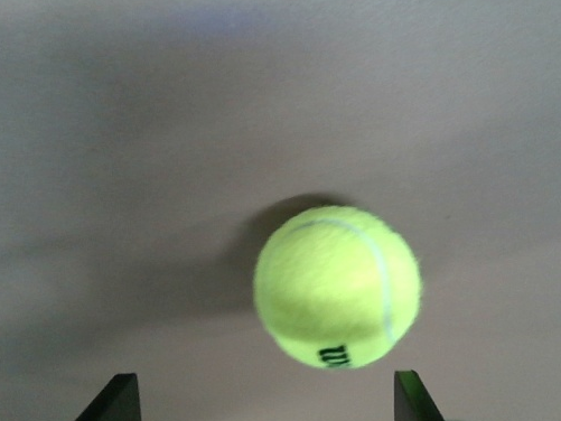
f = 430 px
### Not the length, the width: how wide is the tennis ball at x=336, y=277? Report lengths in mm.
65 millimeters

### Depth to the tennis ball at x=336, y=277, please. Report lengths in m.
0.156 meters

